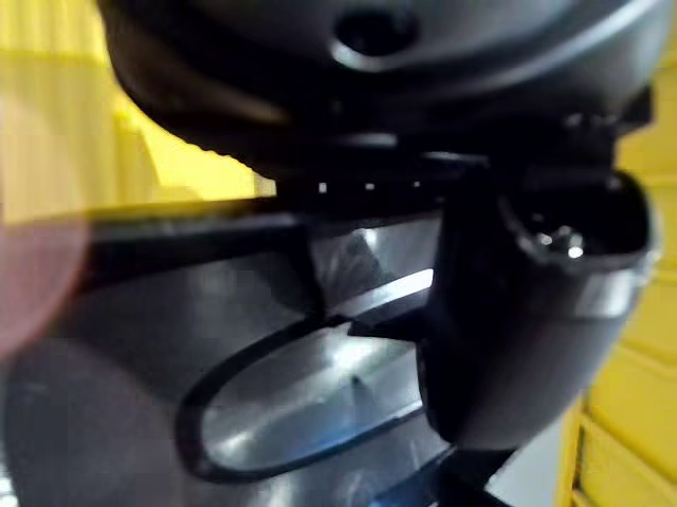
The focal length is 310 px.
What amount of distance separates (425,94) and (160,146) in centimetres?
11.2

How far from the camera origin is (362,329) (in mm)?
97

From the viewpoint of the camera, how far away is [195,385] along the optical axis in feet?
0.27

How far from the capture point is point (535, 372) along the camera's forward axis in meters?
0.06

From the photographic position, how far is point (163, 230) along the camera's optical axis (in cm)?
6.4

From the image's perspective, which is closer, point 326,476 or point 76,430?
point 76,430

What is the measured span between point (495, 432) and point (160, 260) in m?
0.09

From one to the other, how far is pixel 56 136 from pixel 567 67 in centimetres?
13.5

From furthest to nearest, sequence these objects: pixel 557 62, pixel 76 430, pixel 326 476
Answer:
pixel 326 476, pixel 76 430, pixel 557 62

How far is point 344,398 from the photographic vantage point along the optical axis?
4.13 inches

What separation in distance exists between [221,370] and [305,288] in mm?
30

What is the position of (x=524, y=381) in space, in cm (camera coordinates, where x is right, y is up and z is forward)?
(3.4, -2.2, 6.3)

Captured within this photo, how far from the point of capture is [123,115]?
4.29 inches

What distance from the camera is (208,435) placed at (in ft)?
0.29

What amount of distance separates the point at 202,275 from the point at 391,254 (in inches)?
2.01

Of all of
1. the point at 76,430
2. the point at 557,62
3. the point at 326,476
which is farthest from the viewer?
the point at 326,476

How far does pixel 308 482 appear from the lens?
106mm

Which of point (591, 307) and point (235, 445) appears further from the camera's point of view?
point (235, 445)

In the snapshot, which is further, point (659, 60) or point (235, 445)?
point (235, 445)

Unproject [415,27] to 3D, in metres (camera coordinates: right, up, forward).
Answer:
(0.008, 0.033, 0.043)

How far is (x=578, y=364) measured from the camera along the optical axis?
0.06m

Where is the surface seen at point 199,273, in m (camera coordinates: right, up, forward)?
(-0.035, 0.000, 0.071)

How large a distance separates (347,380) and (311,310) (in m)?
0.03
